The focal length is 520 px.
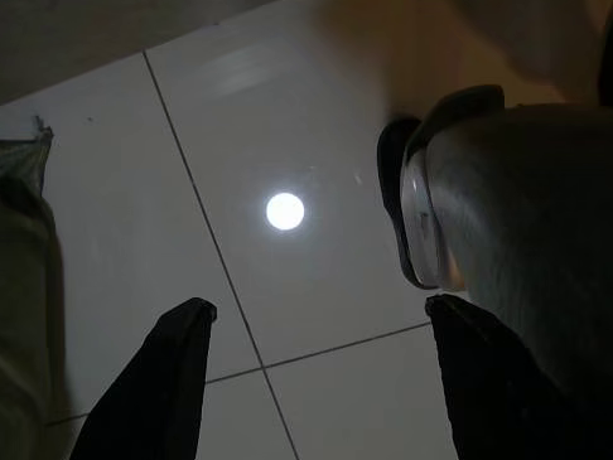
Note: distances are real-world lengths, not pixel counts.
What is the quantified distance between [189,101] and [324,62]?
0.160 m

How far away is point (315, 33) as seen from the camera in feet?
1.874

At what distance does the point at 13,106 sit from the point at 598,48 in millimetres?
655

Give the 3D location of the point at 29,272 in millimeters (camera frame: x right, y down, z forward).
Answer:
(-318, 49, 577)

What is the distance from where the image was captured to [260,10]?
566 mm

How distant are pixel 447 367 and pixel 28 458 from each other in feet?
2.002

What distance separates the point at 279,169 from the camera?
0.610 metres

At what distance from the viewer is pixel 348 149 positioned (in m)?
0.603

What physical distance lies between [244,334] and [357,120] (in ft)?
0.982

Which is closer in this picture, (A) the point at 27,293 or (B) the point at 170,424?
(B) the point at 170,424

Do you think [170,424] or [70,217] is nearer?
[170,424]

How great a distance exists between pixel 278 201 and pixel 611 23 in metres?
0.405

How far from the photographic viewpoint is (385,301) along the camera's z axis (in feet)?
2.116

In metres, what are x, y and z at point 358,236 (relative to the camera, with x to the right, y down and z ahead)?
(0.063, 0.007, 0.628)

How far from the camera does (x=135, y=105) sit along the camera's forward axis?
593 mm

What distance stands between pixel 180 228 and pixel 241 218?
0.249 feet

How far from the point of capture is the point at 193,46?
1.892 feet

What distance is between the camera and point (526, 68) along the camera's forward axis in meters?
0.576

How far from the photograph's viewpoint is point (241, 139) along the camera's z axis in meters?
0.602

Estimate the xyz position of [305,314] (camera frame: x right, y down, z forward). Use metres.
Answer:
(-0.001, 0.106, 0.650)

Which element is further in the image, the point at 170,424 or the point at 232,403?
the point at 232,403
